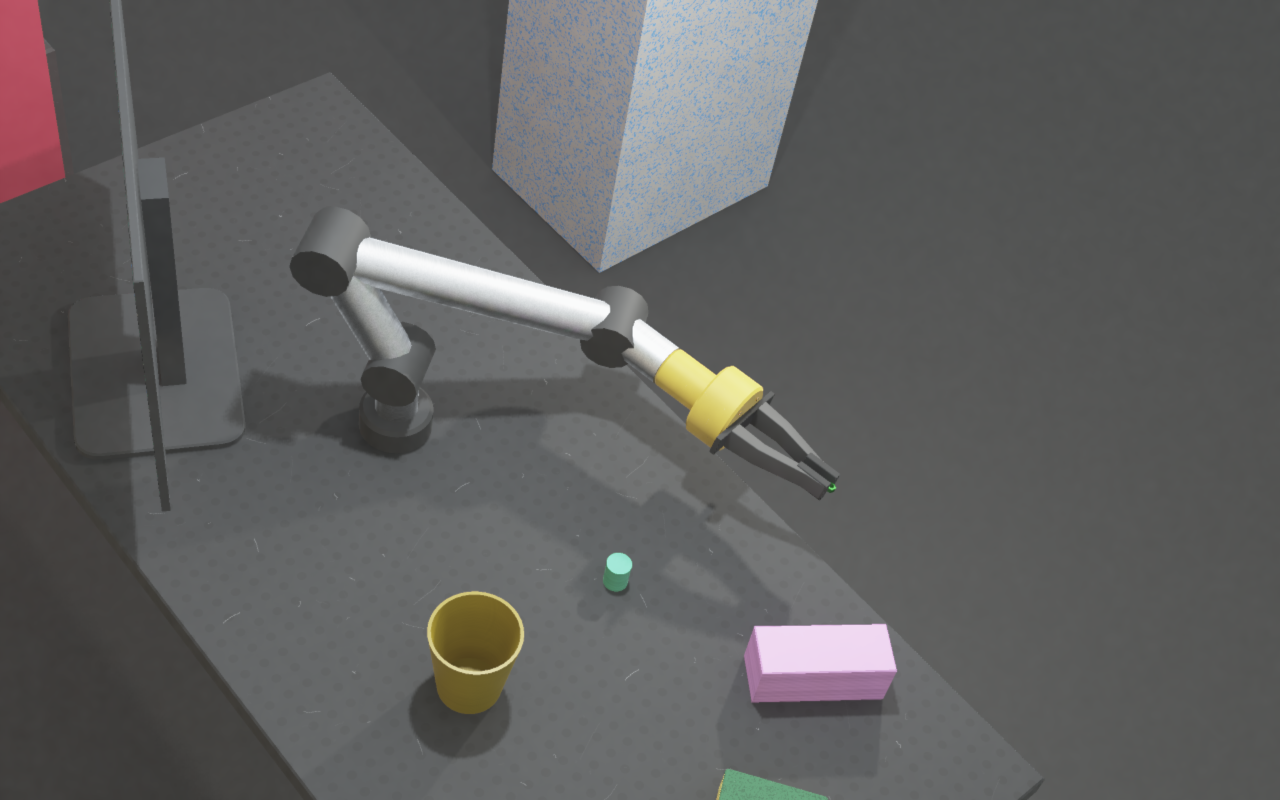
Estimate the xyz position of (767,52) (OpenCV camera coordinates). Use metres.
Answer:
(0.206, -0.560, 2.750)

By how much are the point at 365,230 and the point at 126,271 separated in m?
0.401

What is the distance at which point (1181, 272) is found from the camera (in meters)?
3.073

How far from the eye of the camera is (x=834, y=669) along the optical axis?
5.330ft

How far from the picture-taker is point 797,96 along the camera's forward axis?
10.621 ft

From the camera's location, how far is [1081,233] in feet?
10.179

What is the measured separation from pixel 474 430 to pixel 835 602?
0.421 meters

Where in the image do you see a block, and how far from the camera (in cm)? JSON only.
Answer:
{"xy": [819, 663], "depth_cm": 162.6}

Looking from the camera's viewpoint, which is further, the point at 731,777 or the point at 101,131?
the point at 101,131

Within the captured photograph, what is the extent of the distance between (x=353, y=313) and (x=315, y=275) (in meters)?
0.061

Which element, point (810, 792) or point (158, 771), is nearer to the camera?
point (810, 792)

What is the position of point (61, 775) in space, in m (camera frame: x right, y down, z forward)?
(-0.735, 0.477, 2.168)

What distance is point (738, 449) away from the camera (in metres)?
1.717

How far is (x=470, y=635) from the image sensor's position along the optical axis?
161.3 cm

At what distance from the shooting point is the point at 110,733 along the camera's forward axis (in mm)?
2214

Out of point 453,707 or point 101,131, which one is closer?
point 453,707

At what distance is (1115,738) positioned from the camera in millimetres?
2425

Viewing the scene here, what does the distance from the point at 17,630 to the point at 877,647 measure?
124.6 cm

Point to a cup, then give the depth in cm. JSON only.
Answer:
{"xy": [473, 646], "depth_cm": 162.4}
